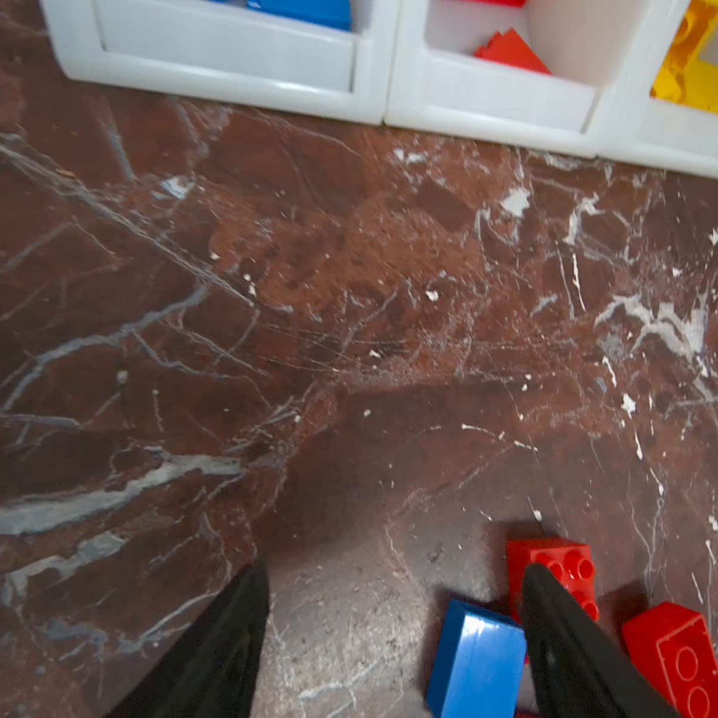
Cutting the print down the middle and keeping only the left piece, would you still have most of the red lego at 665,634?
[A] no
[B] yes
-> A
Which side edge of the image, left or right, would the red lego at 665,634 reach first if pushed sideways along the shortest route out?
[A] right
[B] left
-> A
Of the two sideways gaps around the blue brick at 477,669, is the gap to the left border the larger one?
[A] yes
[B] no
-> A
